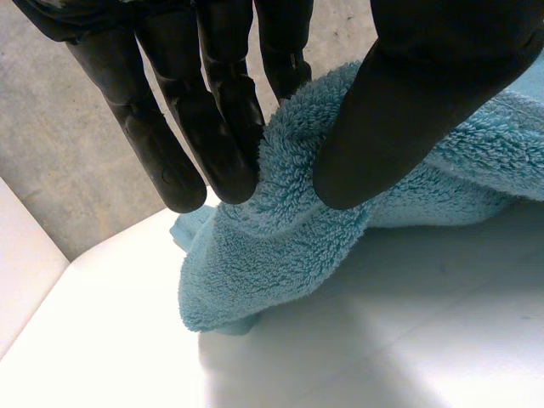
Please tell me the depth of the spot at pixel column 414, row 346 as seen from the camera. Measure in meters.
Somewhere near 0.16 meters.
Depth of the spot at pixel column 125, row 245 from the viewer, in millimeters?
Maybe 560 millimeters.
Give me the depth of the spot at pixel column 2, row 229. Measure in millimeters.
506 millimeters from the camera.
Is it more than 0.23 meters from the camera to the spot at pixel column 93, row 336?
yes
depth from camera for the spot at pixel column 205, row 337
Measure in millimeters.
It's 250 millimeters away.
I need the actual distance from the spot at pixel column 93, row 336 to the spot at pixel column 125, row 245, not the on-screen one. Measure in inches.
It's about 10 inches.
